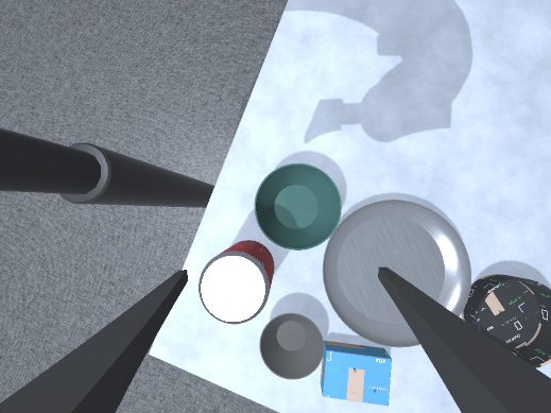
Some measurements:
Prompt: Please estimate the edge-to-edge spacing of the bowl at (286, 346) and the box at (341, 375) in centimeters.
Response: 0.8

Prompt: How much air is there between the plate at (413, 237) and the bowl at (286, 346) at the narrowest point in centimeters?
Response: 3.1

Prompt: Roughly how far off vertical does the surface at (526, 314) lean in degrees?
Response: 90

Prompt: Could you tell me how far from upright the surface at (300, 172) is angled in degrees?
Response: 24

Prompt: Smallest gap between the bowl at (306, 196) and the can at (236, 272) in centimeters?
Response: 1.7

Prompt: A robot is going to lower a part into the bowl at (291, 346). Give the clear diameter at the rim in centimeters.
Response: 7.9

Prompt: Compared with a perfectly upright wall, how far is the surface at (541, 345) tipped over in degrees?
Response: 5

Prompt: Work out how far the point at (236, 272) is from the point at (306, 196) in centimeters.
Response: 15.6

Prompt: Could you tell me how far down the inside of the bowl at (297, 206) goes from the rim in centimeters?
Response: 4.6

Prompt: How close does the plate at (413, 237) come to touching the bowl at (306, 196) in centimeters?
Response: 1.5

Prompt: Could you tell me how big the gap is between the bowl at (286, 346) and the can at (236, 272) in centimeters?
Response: 3.2

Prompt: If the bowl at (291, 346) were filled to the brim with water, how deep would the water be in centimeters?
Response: 2.7

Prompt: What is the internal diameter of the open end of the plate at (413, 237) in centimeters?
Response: 18.9

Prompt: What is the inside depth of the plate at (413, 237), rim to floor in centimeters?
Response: 1.8

